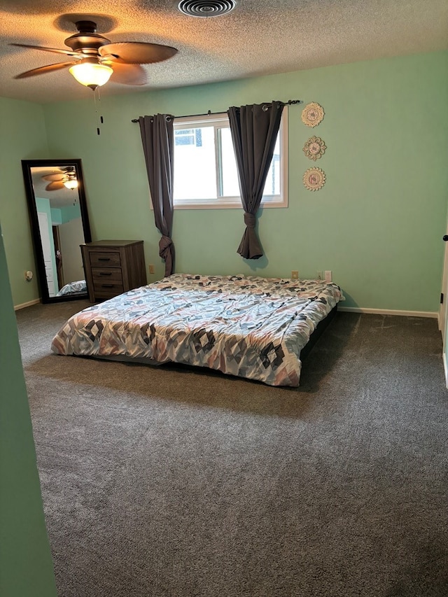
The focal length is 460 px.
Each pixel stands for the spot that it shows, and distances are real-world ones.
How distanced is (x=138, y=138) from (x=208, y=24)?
2489 mm

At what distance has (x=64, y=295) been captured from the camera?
18.7 ft

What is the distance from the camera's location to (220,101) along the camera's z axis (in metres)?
4.80

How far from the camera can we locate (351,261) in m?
4.62

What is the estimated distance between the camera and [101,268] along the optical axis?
17.7ft

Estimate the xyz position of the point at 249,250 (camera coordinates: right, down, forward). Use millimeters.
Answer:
(273, -517, 4906)

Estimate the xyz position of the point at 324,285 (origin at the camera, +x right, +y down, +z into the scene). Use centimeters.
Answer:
(97, -12, 442)

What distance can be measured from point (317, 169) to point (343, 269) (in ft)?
3.40

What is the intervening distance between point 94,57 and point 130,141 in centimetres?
237

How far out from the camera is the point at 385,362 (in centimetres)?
344

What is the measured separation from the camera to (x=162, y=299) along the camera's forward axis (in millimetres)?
4285

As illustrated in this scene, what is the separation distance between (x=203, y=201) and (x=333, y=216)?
1480 mm

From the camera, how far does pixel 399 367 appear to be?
11.0 ft

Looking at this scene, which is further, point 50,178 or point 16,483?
point 50,178

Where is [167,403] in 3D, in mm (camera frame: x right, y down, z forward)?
(-369, 687, 3002)

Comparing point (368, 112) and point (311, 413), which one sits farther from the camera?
point (368, 112)

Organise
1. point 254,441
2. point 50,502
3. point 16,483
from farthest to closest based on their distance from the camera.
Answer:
point 254,441, point 50,502, point 16,483

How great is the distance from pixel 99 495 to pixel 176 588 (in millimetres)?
668

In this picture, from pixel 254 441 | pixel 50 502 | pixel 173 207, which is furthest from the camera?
pixel 173 207

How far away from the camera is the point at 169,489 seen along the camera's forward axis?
217 cm

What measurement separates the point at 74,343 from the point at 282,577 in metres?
2.69

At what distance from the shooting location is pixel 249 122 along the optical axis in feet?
15.1

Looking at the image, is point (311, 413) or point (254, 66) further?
point (254, 66)
